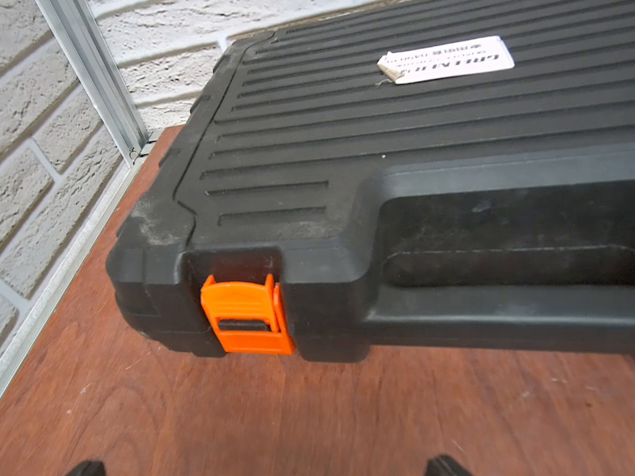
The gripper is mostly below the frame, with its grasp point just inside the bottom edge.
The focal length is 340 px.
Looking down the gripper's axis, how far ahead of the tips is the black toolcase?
~6.9 cm
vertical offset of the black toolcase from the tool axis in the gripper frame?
Up by 5.0 cm
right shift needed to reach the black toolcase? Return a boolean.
True
